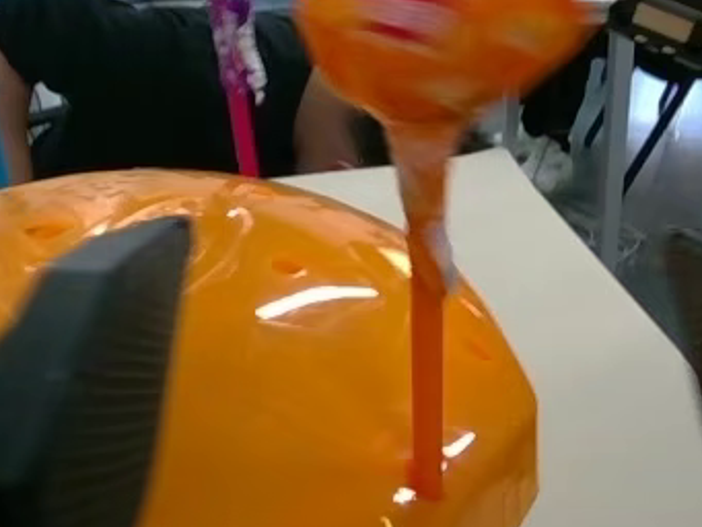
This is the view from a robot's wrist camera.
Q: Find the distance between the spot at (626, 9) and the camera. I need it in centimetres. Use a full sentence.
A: From the viewpoint of this photo, the spot at (626, 9) is 27 cm away.
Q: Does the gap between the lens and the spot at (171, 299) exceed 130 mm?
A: no
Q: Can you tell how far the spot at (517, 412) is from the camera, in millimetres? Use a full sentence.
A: The spot at (517, 412) has a depth from the camera of 148 mm.
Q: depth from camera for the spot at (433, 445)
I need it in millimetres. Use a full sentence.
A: The range from the camera to the spot at (433, 445) is 119 mm.
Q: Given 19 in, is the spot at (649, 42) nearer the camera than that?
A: yes
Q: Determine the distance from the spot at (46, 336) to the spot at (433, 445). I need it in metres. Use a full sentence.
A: The direct distance between the spot at (46, 336) and the spot at (433, 445) works out to 0.07 m.
